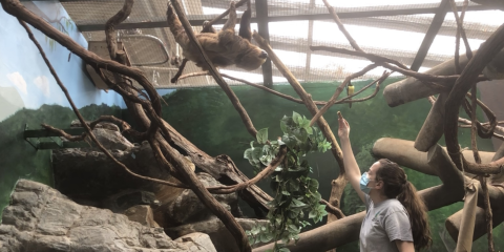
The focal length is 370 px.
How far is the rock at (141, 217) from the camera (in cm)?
338.3
